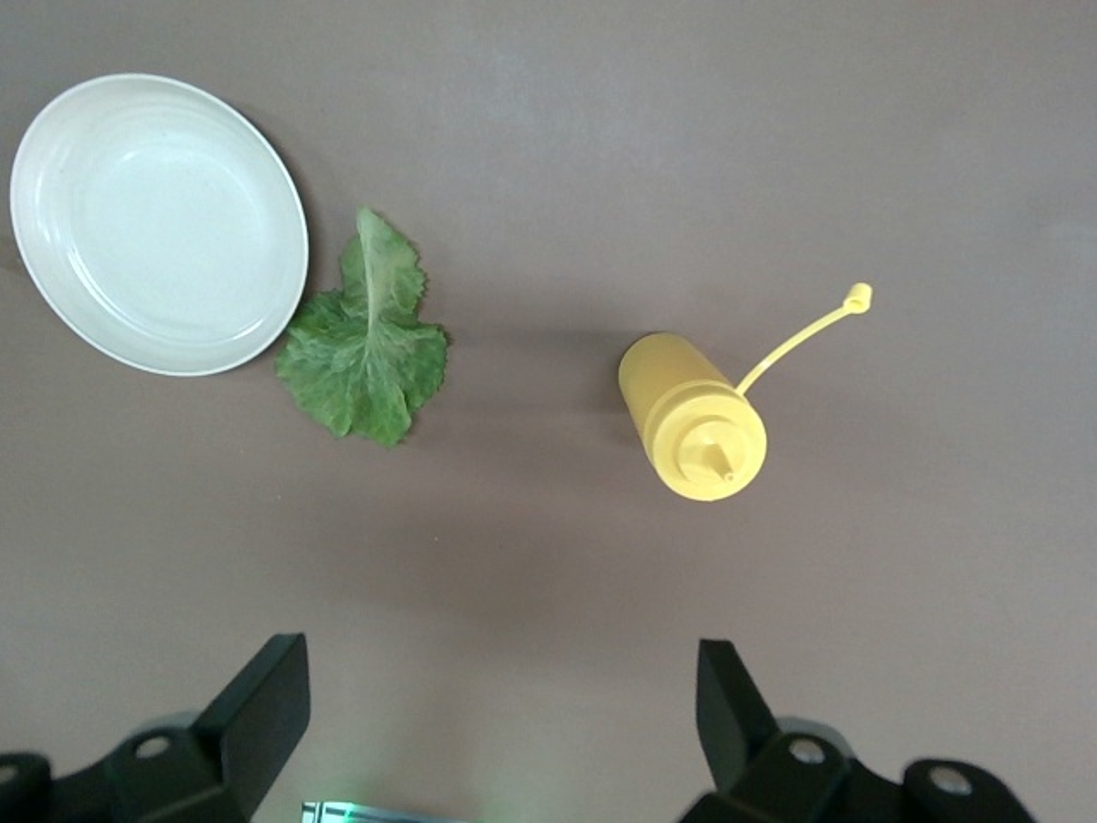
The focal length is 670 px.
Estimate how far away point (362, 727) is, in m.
0.609
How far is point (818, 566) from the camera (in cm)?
56.2
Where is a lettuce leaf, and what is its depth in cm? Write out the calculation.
Position in the image: (360, 364)
Opposite edges: (322, 423), (418, 268)
Span in pixels = √((418 - 322)² + (423 - 268)²) = 182 px
True span ≈ 14.2 cm
Distance = focal length × true span / span in pixels = 670 × 14.2 / 182 = 52.3 cm
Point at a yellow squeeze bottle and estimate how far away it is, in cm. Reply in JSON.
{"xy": [698, 427], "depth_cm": 34.5}
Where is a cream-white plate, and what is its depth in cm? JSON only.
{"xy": [158, 215], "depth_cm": 46.4}
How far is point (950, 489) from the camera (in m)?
0.542
